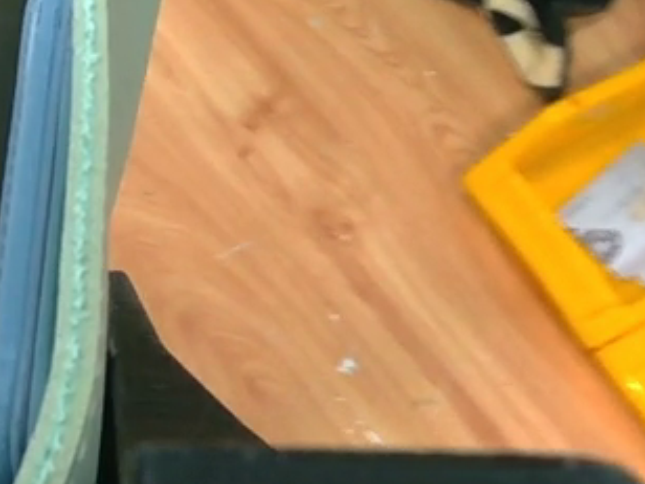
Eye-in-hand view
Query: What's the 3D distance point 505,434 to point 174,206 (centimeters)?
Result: Approximately 22.8 centimetres
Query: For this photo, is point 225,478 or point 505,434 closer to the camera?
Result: Point 225,478
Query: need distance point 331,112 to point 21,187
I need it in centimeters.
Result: Approximately 52.8 centimetres
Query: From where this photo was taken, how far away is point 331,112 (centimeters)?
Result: Approximately 59.6 centimetres
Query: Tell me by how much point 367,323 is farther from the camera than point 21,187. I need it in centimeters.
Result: Approximately 47.7 centimetres
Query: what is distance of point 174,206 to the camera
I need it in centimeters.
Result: Approximately 55.1 centimetres
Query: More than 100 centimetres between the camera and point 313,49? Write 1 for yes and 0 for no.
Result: 0
